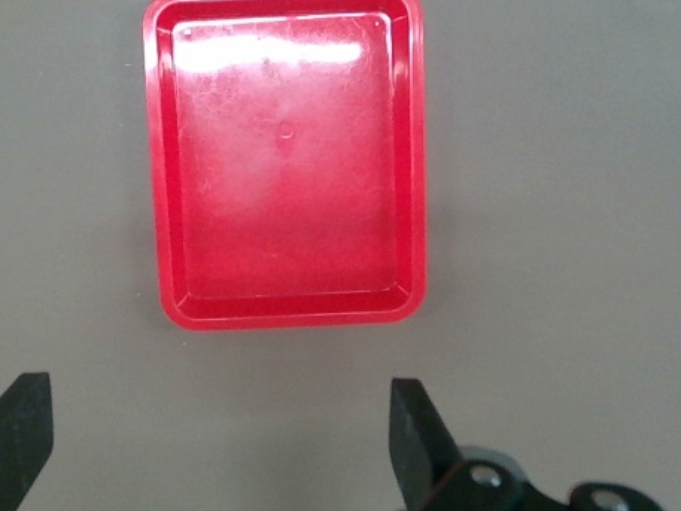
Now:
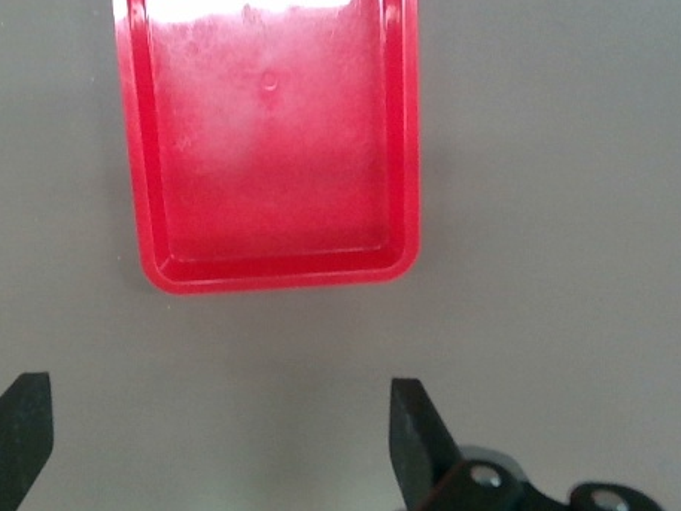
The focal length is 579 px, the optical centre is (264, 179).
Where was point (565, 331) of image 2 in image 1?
[568, 376]
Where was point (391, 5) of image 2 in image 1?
[399, 62]
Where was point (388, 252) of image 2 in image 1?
[396, 294]
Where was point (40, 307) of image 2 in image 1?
[61, 341]
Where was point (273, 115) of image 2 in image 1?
[288, 162]
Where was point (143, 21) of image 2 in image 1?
[171, 73]
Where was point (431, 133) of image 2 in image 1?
[437, 181]
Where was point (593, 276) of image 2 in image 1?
[594, 322]
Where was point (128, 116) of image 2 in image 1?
[155, 160]
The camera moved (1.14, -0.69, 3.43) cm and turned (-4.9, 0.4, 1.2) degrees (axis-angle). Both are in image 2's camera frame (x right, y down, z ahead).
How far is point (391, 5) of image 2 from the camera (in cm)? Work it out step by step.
In image 1: (399, 62)
Lens distortion: small
Corrected for the turn = (399, 62) rotated by (4.9, -0.4, -1.2) degrees = (395, 7)
Shift in x = 395 - 391 = 4 px, too small to triangulate
Depth: about 51.4 cm
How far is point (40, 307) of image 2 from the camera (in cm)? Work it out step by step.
In image 1: (61, 341)
Lens distortion: small
Corrected for the turn = (61, 341) rotated by (4.9, -0.4, -1.2) degrees = (63, 293)
Shift in x = 63 - 40 = 23 px
Pixels from centre = 63 - 264 = -201 px
Depth = (focal length * move right - pixels from centre * move ahead) / shift = (579 * 1.14 - (-201) * 3.43) / 23 = (660.06 - (-689.43)) / 23 = 1349.49 / 23 = 58.7 cm
